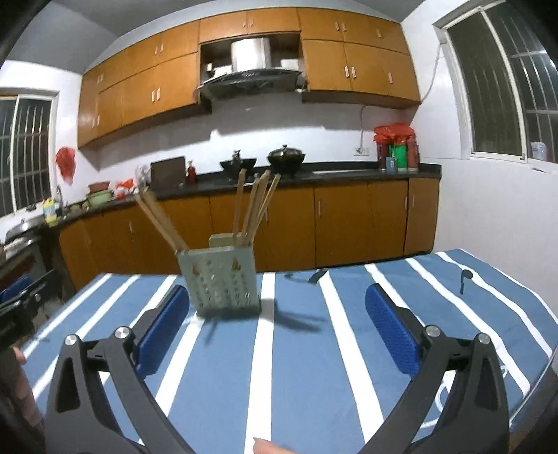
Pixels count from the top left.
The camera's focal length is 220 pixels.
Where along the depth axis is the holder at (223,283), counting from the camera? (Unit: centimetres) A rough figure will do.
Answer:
36
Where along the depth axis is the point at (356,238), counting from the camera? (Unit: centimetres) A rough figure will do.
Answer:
163
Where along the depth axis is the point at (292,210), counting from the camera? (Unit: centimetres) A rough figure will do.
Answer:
156
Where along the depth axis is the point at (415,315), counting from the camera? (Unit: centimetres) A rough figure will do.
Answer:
32
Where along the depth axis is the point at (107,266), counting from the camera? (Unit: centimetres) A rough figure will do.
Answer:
155
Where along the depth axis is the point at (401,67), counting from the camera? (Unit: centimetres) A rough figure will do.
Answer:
136
